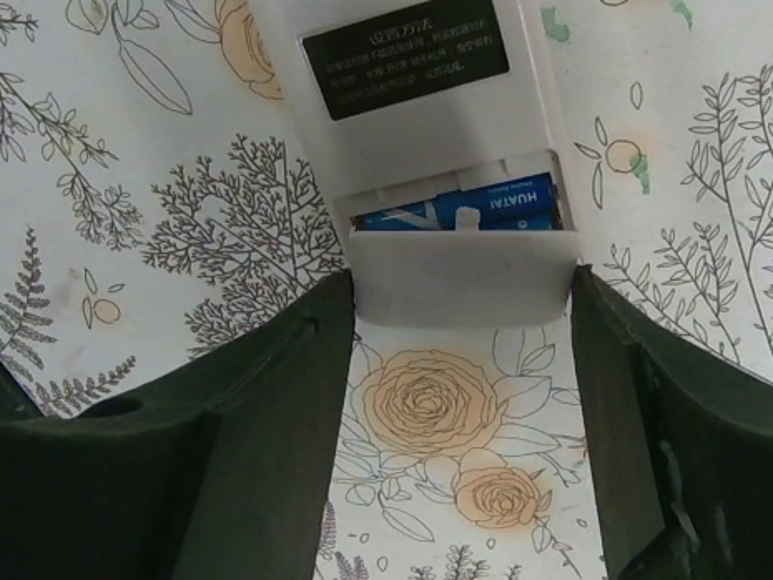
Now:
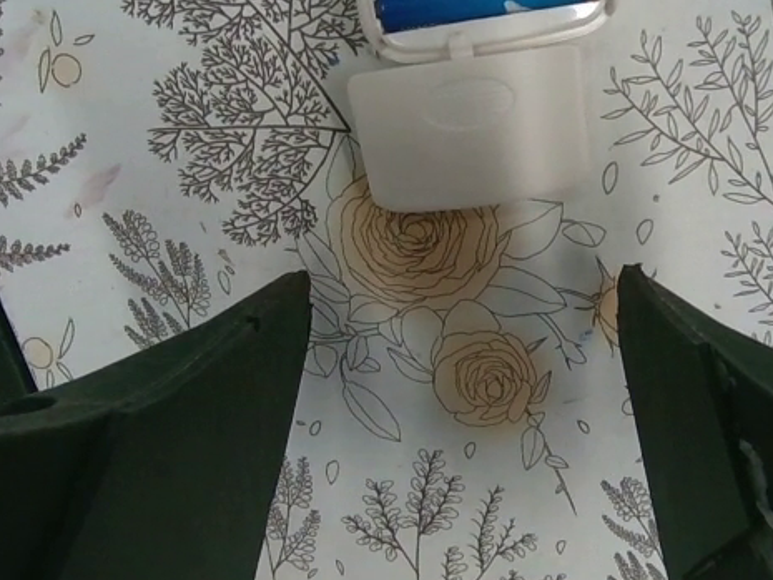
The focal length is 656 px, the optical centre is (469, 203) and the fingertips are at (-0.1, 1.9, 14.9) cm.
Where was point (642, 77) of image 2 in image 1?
[614, 280]
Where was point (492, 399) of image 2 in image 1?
[505, 511]
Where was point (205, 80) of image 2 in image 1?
[228, 310]
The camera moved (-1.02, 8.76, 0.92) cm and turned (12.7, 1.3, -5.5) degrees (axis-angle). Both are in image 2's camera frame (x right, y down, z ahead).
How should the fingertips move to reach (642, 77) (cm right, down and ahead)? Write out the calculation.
Same point in image 1: (614, 280)
Lens distortion: small
Corrected for the turn = (614, 280) rotated by (-12.7, -1.3, 5.5) degrees = (590, 447)
Parallax in y = 447 − 77 = 370 px
Pixels from centre = 447 − 203 = 244 px
Depth = (focal length × move down − pixels from centre × move ahead) ÷ parallax = (656 × 8.76 − 244 × 0.92) ÷ 370 = (5746.56 − 224.48) ÷ 370 = 5522.08 ÷ 370 = 14.9 cm
Right of the camera = (x − centre x) × depth ÷ focal length = (642 − 469) × 14.9 ÷ 656 = 3.9 cm
Down from the camera = (y − centre y) × depth ÷ focal length = (77 − 203) × 14.9 ÷ 656 = -2.9 cm
From the fingertips = (right, down, depth) − fingertips = (3.9, -2.9, 14.9) − (-0.1, 1.9, 14.9) = (4.0, -4.8, 0.0) cm
Would closing now pinch that exact spot? no
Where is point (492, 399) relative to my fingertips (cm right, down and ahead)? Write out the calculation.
Same point in image 1: (505, 511)
Lens distortion: small
Corrected for the turn = (505, 511) rotated by (-12.7, -1.3, 5.5) degrees = (453, 714)
Parallax in y = 714 − 399 = 315 px
Pixels from centre = 714 − 203 = 511 px
Depth = (focal length × move down − pixels from centre × move ahead) ÷ parallax = (656 × 8.76 − 511 × 0.92) ÷ 315 = (5746.56 − 470.12) ÷ 315 = 5276.44 ÷ 315 = 16.8 cm
Right of the camera = (x − centre x) × depth ÷ focal length = (492 − 469) × 16.8 ÷ 656 = 0.6 cm
Down from the camera = (y − centre y) × depth ÷ focal length = (399 − 203) × 16.8 ÷ 656 = 5.0 cm
From the fingertips = (right, down, depth) − fingertips = (0.6, 5.0, 16.8) − (-0.1, 1.9, 14.9) = (0.7, 3.1, 1.9) cm
Would closing now pinch that exact spot? no
